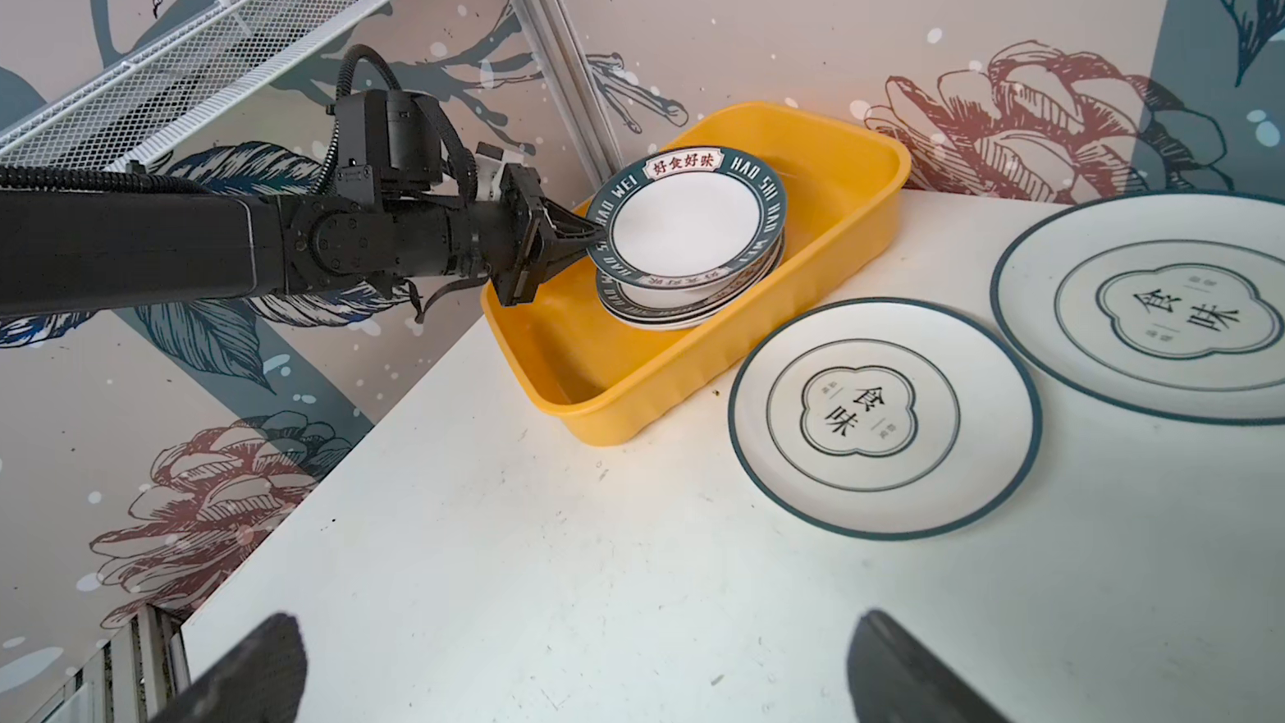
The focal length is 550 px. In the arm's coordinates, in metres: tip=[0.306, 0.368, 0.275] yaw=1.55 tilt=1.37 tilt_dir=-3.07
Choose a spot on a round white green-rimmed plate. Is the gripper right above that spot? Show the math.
Round white green-rimmed plate: at (884, 404)
Spot straight below the gripper: below the image
Error right in the image: about 0.121 m
Error up in the image: about 0.215 m
Image right, in the arm's axes = (cos(yaw), sin(yaw)) = (cos(1.55), sin(1.55)) = (0.021, 1.000)
Image up, in the arm's axes = (-sin(yaw), cos(yaw)) = (-1.000, 0.021)
Move = error right * image right + error up * image up = 0.121 * (0.021, 1.000) + 0.215 * (-1.000, 0.021) = (-0.212, 0.126) m
New position = tip + move = (0.306, 0.368) + (-0.212, 0.126) = (0.094, 0.494) m
Length of the move = sqrt((-0.212)^2 + 0.126^2) = 0.247 m
Lined up (within 0.02 m)? 0.247 >= 0.02, so no
